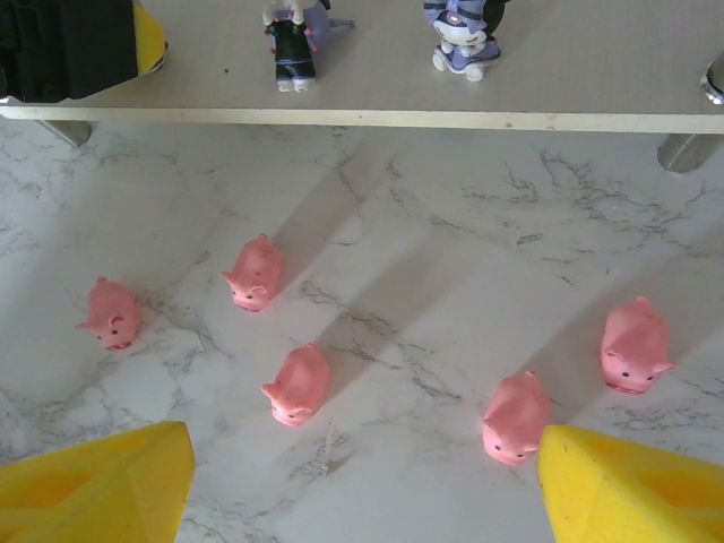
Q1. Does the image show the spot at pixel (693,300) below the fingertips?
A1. no

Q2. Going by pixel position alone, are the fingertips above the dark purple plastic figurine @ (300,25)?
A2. no

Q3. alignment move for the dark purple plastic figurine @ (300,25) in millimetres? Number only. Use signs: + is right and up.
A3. -36, 95

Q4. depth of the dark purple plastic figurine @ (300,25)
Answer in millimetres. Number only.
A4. 240

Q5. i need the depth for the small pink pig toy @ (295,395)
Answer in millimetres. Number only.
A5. 254

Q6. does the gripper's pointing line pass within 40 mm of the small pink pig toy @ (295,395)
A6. no

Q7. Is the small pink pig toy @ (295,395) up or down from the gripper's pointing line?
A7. down

